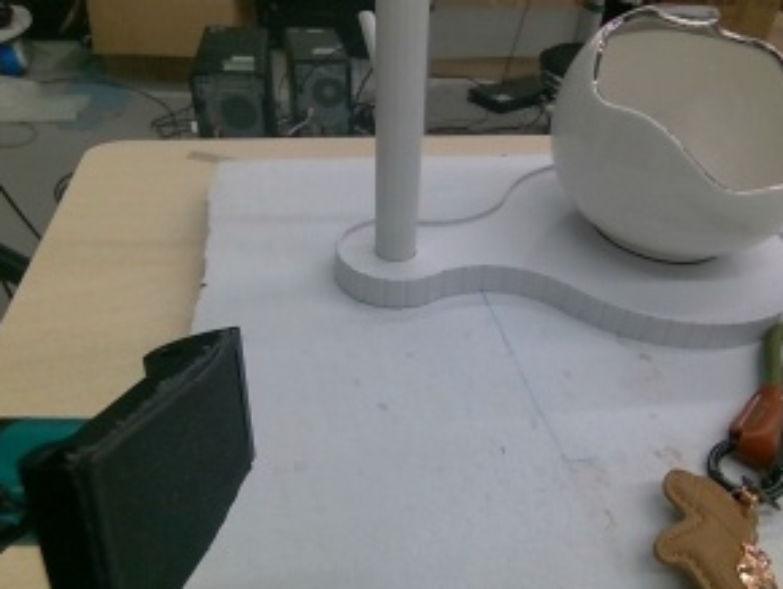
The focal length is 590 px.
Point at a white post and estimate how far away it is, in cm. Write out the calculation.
Pixel: (403, 195)
Edges: (379, 131), (422, 131)
Size in pixels = 422 - 379 = 43 px
Actual size ≈ 1.8 cm
Depth = focal length × actual size / size in pixels = 590 × 1.8 / 43 = 24.7 cm
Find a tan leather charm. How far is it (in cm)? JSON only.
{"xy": [706, 544], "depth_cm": 18.5}
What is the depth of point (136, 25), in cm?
211.7
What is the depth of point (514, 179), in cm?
38.3
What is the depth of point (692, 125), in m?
0.338
